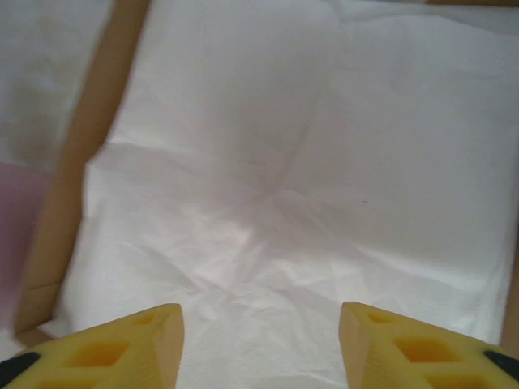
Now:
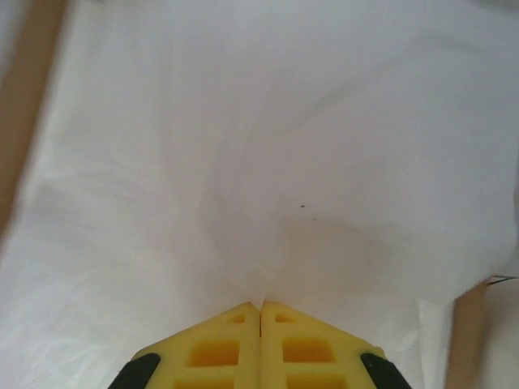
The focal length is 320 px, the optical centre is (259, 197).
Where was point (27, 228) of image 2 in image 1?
[121, 168]
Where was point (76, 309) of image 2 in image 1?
[162, 241]
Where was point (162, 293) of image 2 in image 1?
[239, 233]
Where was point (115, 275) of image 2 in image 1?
[196, 215]
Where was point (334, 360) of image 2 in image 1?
on the gripper
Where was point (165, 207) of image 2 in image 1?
[244, 156]
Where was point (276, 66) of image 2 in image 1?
[354, 30]
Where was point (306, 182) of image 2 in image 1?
[379, 137]
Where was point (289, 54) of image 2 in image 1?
[367, 20]
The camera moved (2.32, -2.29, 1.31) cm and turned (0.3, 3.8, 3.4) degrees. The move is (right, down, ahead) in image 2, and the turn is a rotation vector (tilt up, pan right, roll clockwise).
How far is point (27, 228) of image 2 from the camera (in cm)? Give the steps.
In image 1: (121, 168)
Lens distortion: small
Corrected for the turn = (121, 168) rotated by (-0.3, -3.8, -3.4) degrees = (94, 178)
Disparity in x = 94 - 27 = 67 px
Pixels from centre = 94 - 259 = -165 px
Depth = (focal length * move right - pixels from centre * move ahead) / disparity = (320 * 2.32 - (-165) * 1.31) / 67 = (742.4 - (-216.15)) / 67 = 958.55 / 67 = 14.3 cm
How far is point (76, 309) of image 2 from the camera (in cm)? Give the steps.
In image 1: (162, 241)
Lens distortion: small
Corrected for the turn = (162, 241) rotated by (-0.3, -3.8, -3.4) degrees = (141, 250)
Disparity in x = 141 - 76 = 65 px
Pixels from centre = 141 - 259 = -118 px
Depth = (focal length * move right - pixels from centre * move ahead) / disparity = (320 * 2.32 - (-118) * 1.31) / 65 = (742.4 - (-154.58)) / 65 = 896.98 / 65 = 13.8 cm
